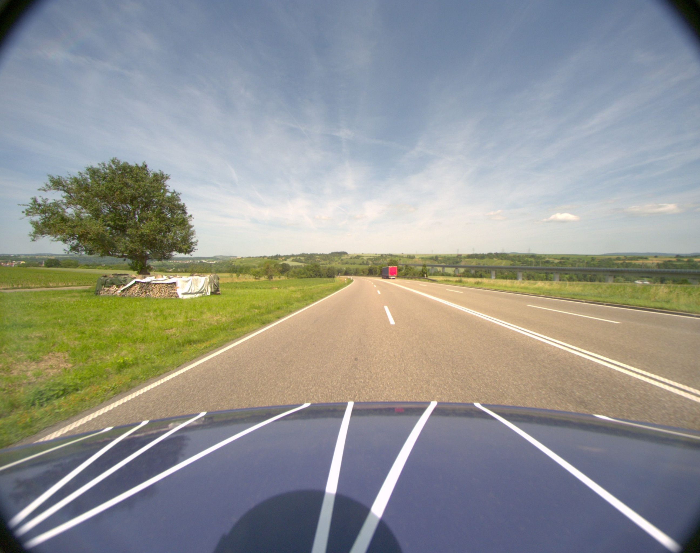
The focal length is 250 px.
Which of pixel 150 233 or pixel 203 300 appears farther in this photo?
pixel 150 233

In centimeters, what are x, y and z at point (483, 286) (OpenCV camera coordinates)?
(1371, 76, 2552)

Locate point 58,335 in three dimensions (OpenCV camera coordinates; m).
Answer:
(-8.81, 1.70, 7.40)

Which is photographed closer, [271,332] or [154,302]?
[271,332]

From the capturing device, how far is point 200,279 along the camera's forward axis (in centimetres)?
1866

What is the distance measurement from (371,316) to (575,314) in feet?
25.5

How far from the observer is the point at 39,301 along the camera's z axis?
51.4ft

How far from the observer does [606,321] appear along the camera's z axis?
26.1ft

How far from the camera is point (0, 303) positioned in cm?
1375

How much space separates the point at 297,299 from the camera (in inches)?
696

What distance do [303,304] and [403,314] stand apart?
6.45 metres

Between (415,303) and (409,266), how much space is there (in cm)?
6547

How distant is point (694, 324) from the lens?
7.50 meters

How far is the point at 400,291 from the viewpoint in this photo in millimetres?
22596

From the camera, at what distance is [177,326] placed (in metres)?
8.64

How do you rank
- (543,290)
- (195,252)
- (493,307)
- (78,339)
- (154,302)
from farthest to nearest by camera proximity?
(195,252), (543,290), (154,302), (493,307), (78,339)

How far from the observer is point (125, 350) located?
6.12 metres

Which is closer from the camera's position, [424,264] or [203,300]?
[203,300]

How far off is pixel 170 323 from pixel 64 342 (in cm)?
277

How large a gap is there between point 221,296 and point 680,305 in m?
26.4

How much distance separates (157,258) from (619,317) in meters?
29.9

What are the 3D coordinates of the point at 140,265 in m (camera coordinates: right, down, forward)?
(-19.10, -1.20, 22.21)

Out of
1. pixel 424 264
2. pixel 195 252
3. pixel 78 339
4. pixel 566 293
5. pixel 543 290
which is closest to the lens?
pixel 78 339
